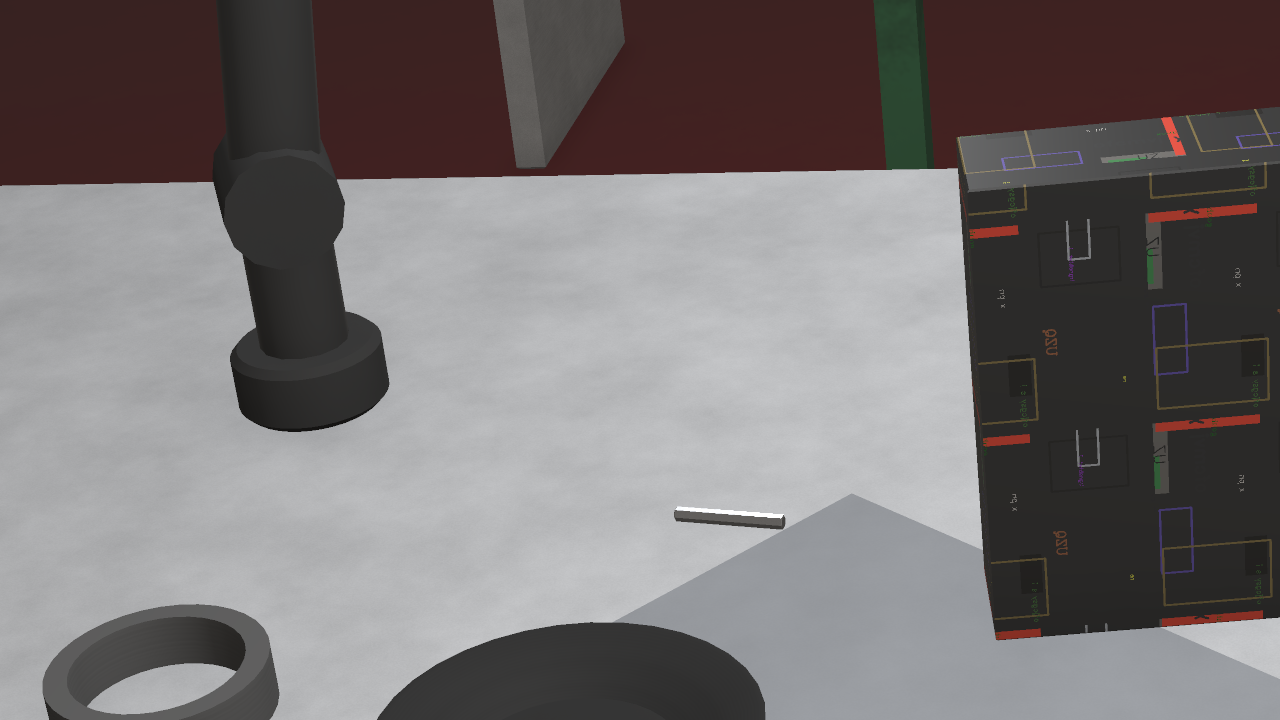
Say how much deeper the spot at (746, 397) sits than the spot at (1051, 216). [millimeters] Roughly is fine. Answer in a sentence.
The spot at (746, 397) is 318 millimetres farther back.
Quick one: depth of the spot at (1276, 481)? [millimeters] Roughly is fine. Tell me briefly.
1124 millimetres.
Please tell me the depth of the spot at (1231, 631) as seen from the camera. [millimeters] Roughly is fine. Tell me briefly.
Close to 1152 millimetres.
Is the spot at (1111, 567) farther from the camera than the spot at (348, 193), or is it the other way around? Answer in a sentence.
It would be the spot at (348, 193).
i need the depth for the spot at (393, 15)
[millimeters] Roughly is fine. Tell me briefly.
Depth: 4487 millimetres.
Q: distance between the spot at (1111, 567) and the spot at (1276, 481)? [millimeters] Roughly is fine. Tell me briefly.
Just about 75 millimetres.
